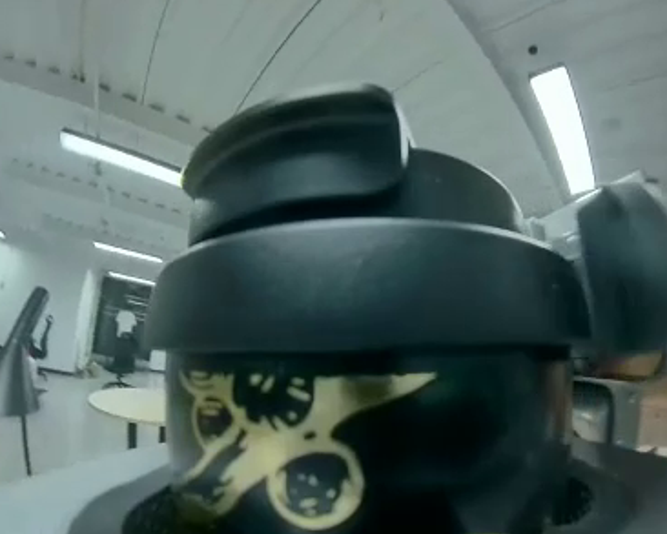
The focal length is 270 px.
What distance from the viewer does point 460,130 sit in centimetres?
178.9

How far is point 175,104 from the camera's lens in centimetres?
184.3

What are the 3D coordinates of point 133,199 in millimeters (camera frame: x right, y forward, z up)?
(-2566, 3199, 912)

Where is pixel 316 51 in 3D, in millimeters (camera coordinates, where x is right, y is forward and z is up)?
(-127, 1433, 1261)

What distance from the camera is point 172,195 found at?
3135mm

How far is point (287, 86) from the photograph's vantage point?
1691 mm

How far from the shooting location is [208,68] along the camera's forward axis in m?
1.563

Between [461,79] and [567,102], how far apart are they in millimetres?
637

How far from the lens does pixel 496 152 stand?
1884 mm

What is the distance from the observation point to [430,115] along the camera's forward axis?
1.732 meters

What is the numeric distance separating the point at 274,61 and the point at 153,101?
1.023m

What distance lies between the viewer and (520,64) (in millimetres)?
1150

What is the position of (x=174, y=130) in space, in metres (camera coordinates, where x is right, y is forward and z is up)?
(-1.240, 1.939, 1.073)

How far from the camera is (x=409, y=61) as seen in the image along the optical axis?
1388mm
